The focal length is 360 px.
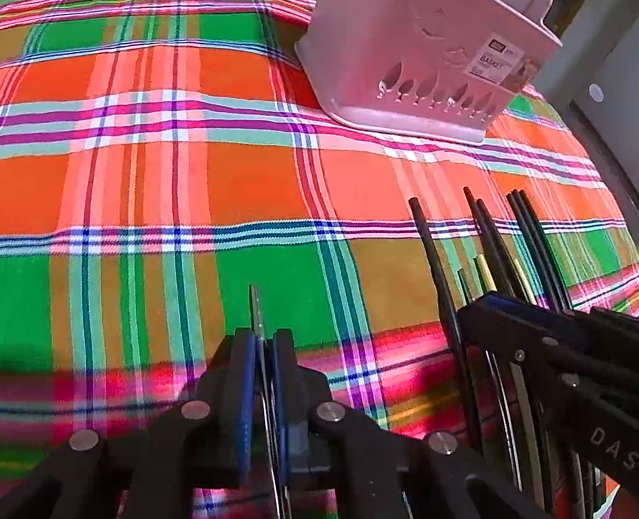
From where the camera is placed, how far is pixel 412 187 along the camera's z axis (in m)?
0.195

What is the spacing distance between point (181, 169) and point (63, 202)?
5.4 cm

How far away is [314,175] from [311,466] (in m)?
0.134

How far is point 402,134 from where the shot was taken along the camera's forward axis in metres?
0.221

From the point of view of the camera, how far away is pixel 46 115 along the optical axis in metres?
0.131

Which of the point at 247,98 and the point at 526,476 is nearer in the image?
the point at 526,476

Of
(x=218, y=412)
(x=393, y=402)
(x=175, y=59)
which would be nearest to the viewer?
(x=218, y=412)

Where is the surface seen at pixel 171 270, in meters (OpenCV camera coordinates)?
(-0.054, 0.005, 0.125)

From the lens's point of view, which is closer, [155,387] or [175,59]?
[155,387]

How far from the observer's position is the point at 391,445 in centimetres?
7.2

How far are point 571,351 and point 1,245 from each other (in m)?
0.220

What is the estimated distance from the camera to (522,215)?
0.229 m

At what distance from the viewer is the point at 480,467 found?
6.1cm

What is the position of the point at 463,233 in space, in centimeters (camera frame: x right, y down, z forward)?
(8.2, -1.4, 19.3)

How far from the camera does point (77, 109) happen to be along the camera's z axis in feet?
0.455

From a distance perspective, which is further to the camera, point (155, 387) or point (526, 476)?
point (526, 476)

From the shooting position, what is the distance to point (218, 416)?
0.077 m

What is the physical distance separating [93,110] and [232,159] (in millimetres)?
77

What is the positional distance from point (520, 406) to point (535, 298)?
7.2cm

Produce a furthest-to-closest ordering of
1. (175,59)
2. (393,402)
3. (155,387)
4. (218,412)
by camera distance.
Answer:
(175,59)
(393,402)
(155,387)
(218,412)

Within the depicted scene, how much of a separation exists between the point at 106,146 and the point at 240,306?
95 mm

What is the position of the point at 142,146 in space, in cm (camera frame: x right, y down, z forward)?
(-7.8, -5.1, 14.3)

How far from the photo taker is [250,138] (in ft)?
0.549
